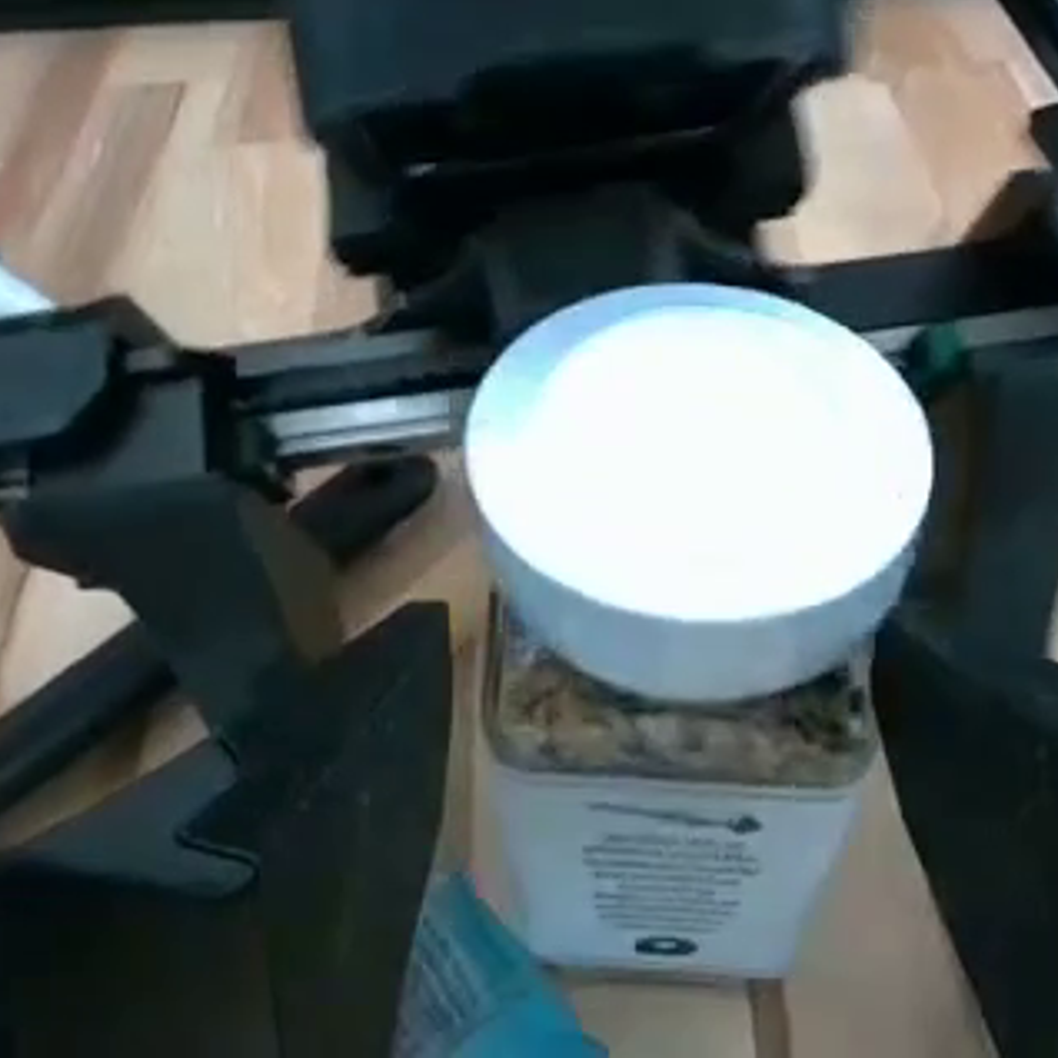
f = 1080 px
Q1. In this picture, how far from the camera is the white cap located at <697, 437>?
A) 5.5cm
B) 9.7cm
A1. B

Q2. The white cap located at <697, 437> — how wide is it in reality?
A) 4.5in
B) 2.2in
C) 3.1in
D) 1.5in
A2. D

